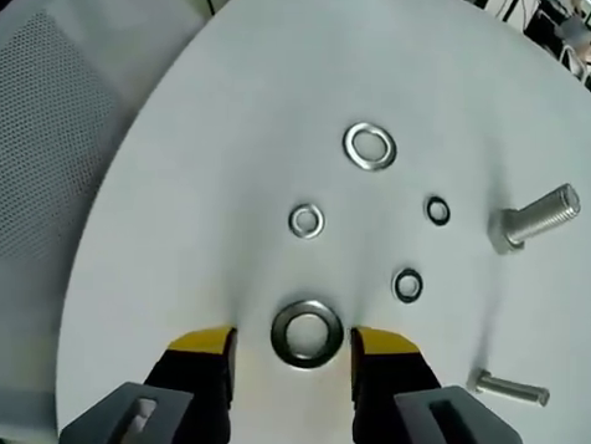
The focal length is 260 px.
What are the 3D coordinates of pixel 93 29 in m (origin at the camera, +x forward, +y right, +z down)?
(0.120, -0.160, -0.155)

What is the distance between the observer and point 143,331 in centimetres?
12.2

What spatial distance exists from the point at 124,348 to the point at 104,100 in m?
0.19

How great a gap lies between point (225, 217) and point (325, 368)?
9.8 centimetres

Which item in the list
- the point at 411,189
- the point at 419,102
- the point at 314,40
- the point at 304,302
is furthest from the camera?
the point at 314,40

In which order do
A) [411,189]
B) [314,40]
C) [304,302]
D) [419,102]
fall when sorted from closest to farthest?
[304,302]
[411,189]
[419,102]
[314,40]

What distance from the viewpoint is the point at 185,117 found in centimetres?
16.6

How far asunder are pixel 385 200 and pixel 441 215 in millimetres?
39

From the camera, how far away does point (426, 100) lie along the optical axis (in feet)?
0.58

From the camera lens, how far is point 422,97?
177 mm

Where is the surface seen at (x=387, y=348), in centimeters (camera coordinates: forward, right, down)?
(8.5, 3.4, 4.6)

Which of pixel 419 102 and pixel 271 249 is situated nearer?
pixel 271 249

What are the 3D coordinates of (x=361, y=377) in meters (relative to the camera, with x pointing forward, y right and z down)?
(0.074, 0.022, 0.051)

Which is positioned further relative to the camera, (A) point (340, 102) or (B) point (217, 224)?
(A) point (340, 102)

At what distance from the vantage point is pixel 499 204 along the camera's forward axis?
0.15 meters

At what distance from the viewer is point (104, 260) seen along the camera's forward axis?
5.25 inches

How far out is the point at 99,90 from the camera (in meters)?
0.15

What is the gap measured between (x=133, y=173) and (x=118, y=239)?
0.05m

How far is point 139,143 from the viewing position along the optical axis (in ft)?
0.52

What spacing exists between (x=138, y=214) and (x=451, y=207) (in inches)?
7.79

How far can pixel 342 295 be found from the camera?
0.13 m

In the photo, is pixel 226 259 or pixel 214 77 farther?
pixel 214 77

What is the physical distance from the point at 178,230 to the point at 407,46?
0.26m
